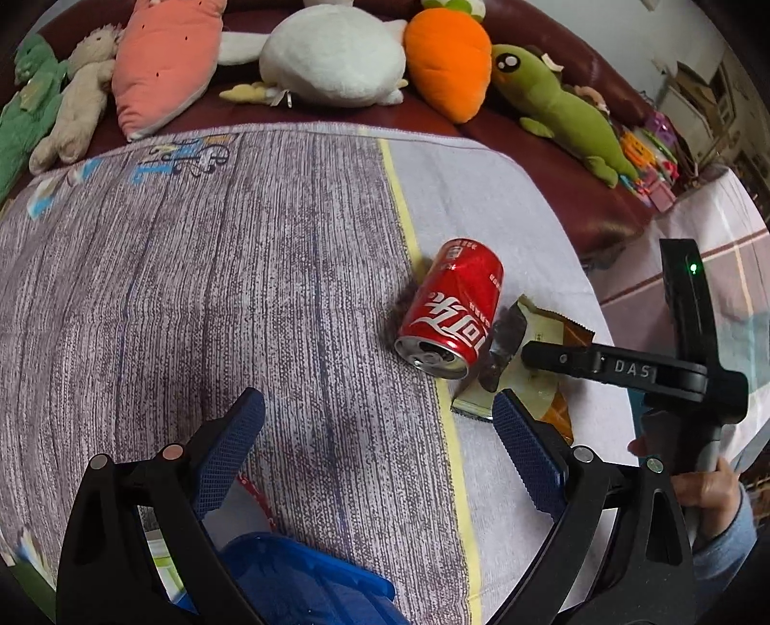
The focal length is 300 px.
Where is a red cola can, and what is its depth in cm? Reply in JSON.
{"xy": [450, 313], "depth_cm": 18.0}
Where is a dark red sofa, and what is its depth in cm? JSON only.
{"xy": [577, 202], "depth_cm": 55.3}
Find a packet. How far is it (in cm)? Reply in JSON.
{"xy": [534, 384], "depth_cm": 17.9}
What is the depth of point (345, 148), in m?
0.30
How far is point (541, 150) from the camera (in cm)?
60.1
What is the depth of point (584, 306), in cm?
29.2
